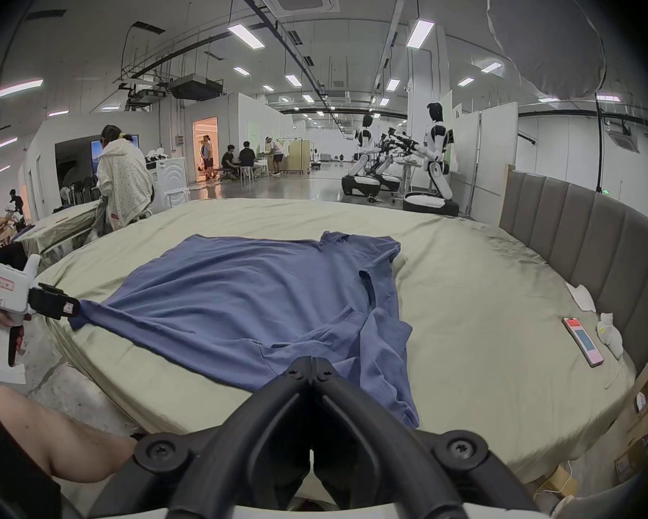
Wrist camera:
Of the surface at [364, 337] and the surface at [343, 207], the lower depth value goes to the surface at [364, 337].
Of the surface at [288, 344] and the surface at [136, 204], the lower depth value goes to the surface at [288, 344].
Of the surface at [141, 240] and the surface at [298, 78], the lower depth value goes to the surface at [141, 240].
